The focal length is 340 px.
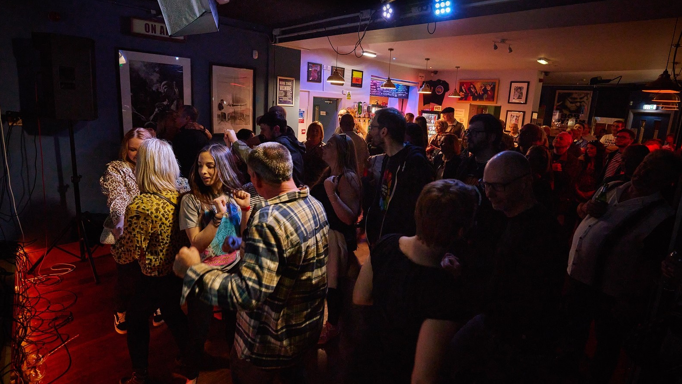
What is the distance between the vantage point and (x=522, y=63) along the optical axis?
869 cm

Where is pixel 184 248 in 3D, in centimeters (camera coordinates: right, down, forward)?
(-59, 21, 130)

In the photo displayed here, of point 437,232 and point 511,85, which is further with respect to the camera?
point 511,85

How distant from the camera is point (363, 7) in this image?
441 cm

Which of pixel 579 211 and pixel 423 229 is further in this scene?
pixel 579 211

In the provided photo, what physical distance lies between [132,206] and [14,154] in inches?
125

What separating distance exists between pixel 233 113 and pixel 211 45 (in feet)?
3.44

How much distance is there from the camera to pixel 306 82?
8040 mm

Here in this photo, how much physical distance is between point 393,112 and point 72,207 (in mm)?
4198

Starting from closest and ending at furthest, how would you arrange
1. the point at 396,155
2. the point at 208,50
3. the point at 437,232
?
the point at 437,232, the point at 396,155, the point at 208,50

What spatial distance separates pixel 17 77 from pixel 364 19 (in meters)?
3.99

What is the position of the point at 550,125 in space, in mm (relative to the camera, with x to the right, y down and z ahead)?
(9028, -2887, 14597)

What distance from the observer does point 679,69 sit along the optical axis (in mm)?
8638

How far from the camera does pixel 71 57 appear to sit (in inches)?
138

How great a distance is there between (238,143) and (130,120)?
8.08 feet

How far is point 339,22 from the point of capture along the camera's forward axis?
486 centimetres

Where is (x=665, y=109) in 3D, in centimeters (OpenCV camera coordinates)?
(1132, -288, 1170)

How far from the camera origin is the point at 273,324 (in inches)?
58.3

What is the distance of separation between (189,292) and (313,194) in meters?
1.42

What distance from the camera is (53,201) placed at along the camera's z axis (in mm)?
4179

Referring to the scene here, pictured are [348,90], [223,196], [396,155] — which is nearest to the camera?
[223,196]

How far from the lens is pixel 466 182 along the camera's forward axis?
256 cm

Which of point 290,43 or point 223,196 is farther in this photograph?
point 290,43
